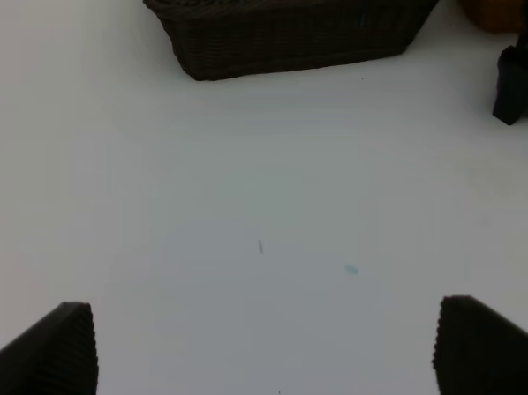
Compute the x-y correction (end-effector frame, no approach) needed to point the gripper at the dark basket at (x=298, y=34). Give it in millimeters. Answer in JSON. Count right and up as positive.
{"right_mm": 43, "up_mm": 12}
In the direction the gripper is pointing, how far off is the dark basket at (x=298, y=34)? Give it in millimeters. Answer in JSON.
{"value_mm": 399}
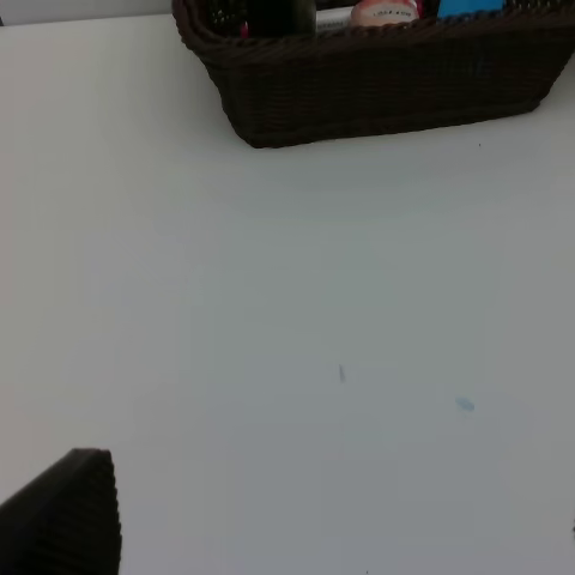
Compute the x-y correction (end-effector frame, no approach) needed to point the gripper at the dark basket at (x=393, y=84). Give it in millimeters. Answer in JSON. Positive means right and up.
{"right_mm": 43, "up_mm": 13}
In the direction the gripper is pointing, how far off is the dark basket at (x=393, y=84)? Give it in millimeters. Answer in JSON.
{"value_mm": 398}
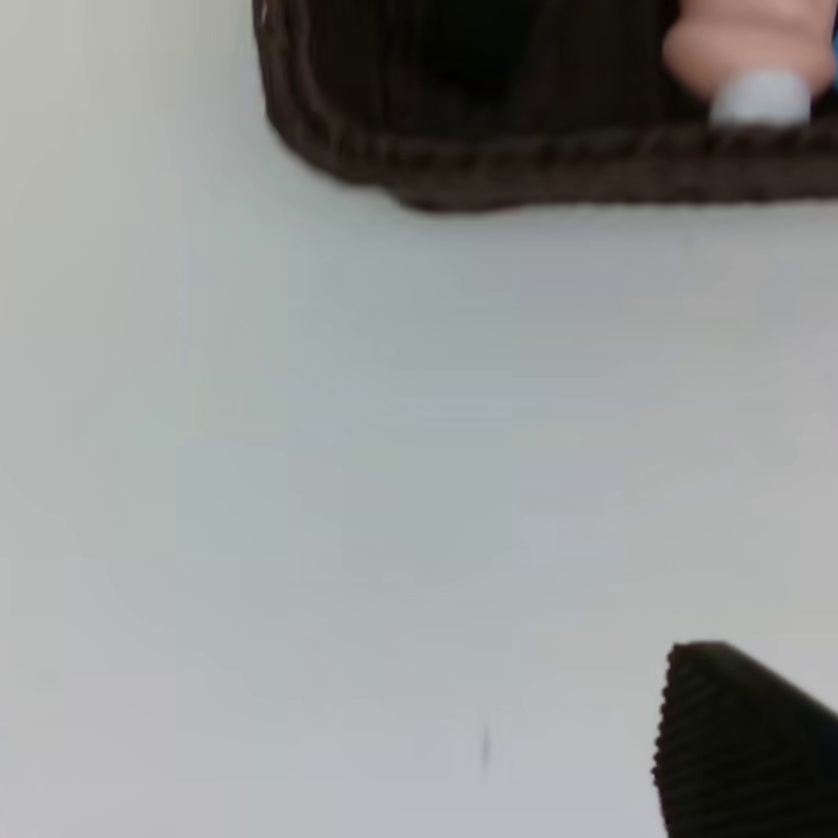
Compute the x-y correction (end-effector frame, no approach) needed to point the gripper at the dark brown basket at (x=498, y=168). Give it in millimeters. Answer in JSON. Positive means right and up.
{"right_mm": 51, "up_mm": 28}
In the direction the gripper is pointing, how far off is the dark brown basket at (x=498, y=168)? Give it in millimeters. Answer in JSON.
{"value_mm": 186}
